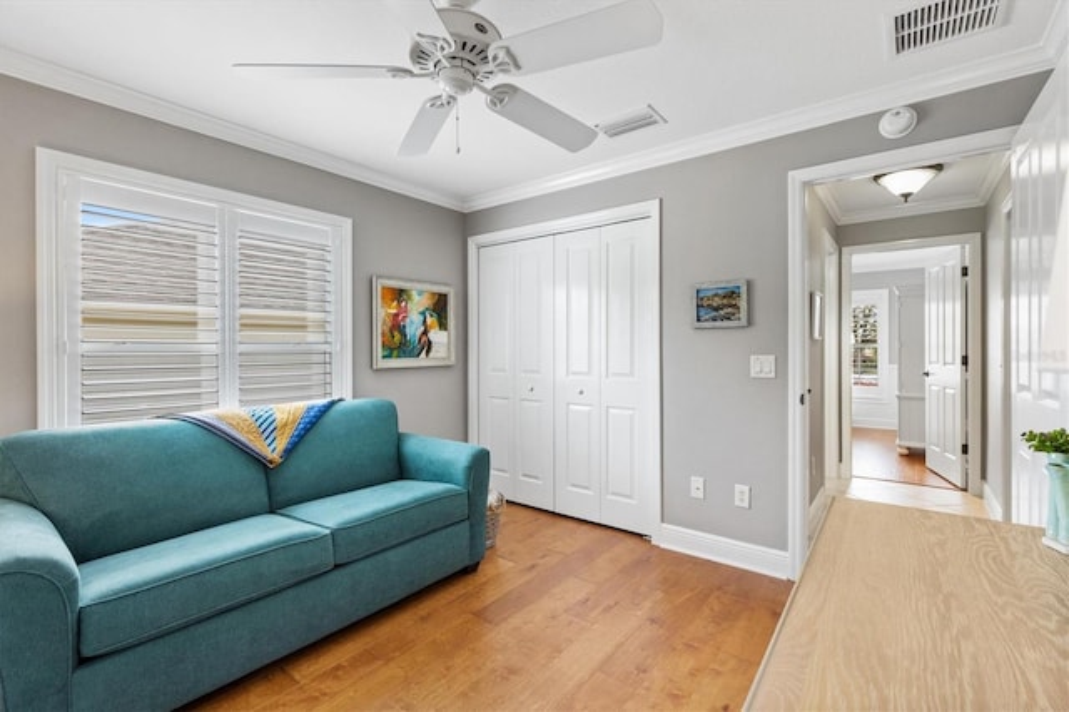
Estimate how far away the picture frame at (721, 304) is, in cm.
294.7
